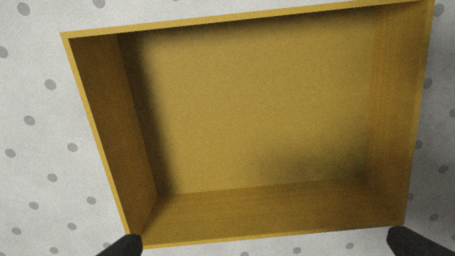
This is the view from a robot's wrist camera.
Quick check: point (429, 135) or the bin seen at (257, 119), which is closer to the claw? Answer in a sentence.
The bin — that one's closer.

Left or right: where is point (161, 33) relative to the jaws? Tell me briefly.
Left for point (161, 33).

Where is point (283, 40) vertically relative to where my hand is pointing, in the wrist camera image? Round it. Answer in a sentence.
I'd say 2 inches up.

Point (283, 40) — how far ahead of the fingertips along the approach axis? Round it. Answer in a sentence.
It's 5 inches.

